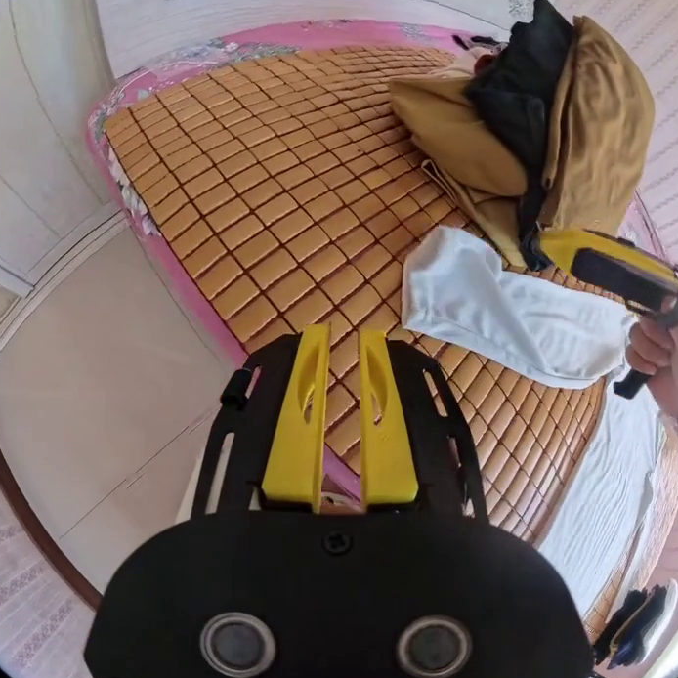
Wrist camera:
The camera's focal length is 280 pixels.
(1) What's the 3D distance the surface at (266, 100) to the surface at (100, 357)?
Solution: About 0.842 m
(2) What's the camera's distance to the surface at (266, 100)?
Solution: About 0.281 m
(3) Estimate the real-world distance between the surface at (250, 484) and the surface at (469, 177).
Solution: About 0.357 m
